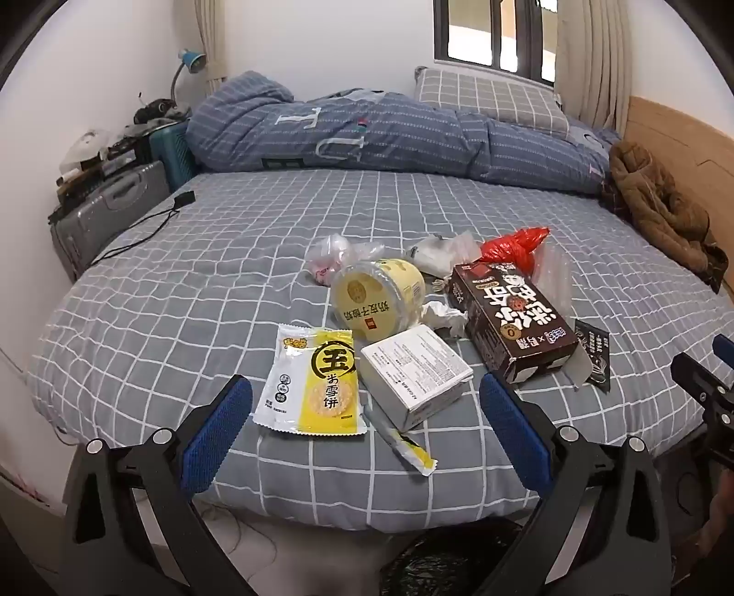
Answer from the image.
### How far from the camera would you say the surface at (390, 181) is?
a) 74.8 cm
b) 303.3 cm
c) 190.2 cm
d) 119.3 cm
a)

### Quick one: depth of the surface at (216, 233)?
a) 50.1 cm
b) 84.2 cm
a)

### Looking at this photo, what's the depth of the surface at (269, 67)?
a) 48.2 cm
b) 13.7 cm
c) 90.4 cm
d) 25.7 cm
c)

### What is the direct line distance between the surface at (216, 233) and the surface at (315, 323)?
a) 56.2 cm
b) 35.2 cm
b)

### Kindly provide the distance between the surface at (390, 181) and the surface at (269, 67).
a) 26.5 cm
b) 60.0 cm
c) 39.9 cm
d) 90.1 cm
d)

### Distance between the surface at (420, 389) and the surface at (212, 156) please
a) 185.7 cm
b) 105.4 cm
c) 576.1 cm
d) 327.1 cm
b)

